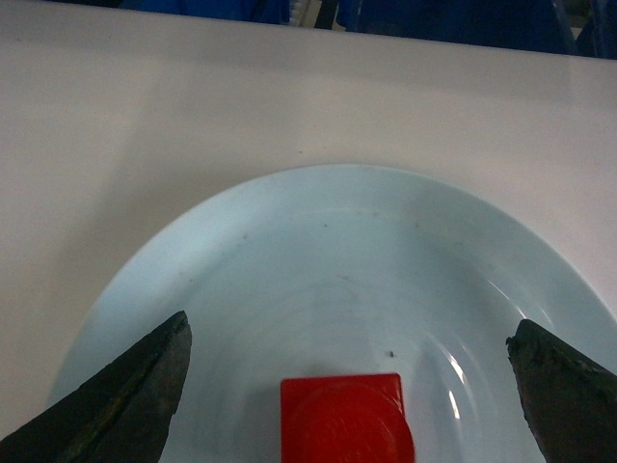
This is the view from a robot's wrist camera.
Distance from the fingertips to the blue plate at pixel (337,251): 1.9 inches.
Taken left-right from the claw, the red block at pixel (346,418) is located 0.1 inches to the left.
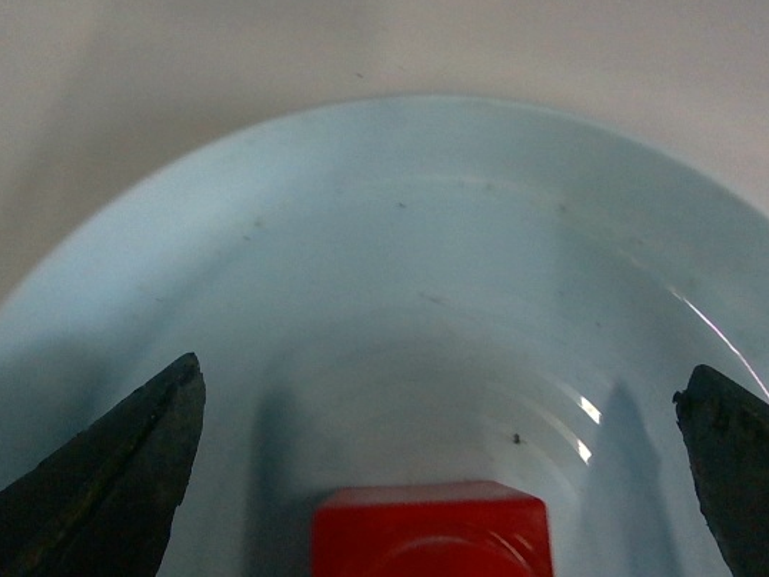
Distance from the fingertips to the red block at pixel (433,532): 1.0 inches.
